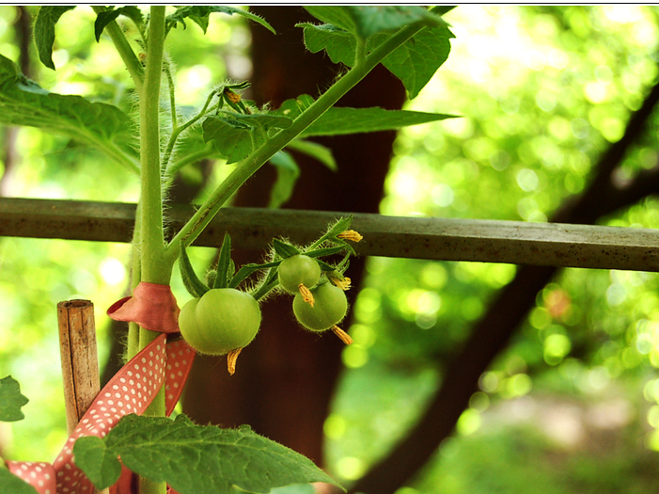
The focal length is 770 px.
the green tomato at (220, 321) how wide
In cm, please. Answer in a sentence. Edge to edge, the green tomato at (220, 321) spans 3.2 centimetres.
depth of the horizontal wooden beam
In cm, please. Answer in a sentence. In this image, the depth of the horizontal wooden beam is roughly 41.8 centimetres.
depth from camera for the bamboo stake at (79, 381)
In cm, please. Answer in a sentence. The distance between the lens and the bamboo stake at (79, 381) is 33.4 centimetres.
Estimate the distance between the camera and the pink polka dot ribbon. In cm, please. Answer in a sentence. From the lens, the pink polka dot ribbon is about 31.0 centimetres away.
